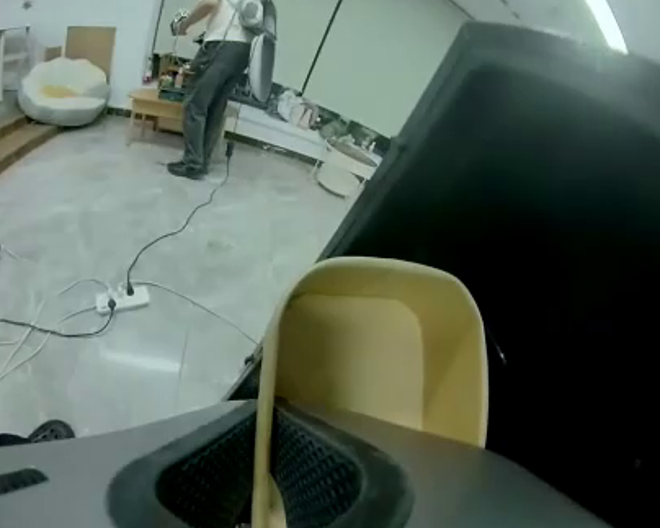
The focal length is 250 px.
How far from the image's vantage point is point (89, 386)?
1.710 feet

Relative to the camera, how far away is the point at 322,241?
6.225 feet

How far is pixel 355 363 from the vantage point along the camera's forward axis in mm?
142

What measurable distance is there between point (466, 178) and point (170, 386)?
98.4cm

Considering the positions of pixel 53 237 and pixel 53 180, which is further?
pixel 53 180

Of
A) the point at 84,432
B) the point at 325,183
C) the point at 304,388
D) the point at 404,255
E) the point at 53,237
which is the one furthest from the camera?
the point at 325,183

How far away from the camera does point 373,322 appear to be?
0.148 metres

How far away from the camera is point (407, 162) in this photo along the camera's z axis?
0.183 metres

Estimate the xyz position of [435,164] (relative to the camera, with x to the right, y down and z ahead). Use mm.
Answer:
(80, -73, 177)

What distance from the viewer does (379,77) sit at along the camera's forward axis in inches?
103.29

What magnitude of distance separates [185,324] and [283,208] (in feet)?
4.328

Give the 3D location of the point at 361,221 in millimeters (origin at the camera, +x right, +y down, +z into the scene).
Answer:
(29, -37, 220)

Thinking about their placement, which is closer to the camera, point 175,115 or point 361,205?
point 361,205

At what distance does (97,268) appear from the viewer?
811 mm

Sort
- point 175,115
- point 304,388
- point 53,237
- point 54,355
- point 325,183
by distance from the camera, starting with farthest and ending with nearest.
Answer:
point 325,183
point 175,115
point 53,237
point 54,355
point 304,388

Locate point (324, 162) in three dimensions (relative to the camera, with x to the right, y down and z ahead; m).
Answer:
(-0.038, -1.164, 2.752)

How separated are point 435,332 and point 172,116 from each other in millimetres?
2417

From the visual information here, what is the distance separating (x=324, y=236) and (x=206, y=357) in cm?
132.7

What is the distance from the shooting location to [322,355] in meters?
0.136

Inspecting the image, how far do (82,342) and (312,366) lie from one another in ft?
3.382

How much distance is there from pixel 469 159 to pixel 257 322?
108.9cm

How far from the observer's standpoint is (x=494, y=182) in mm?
167
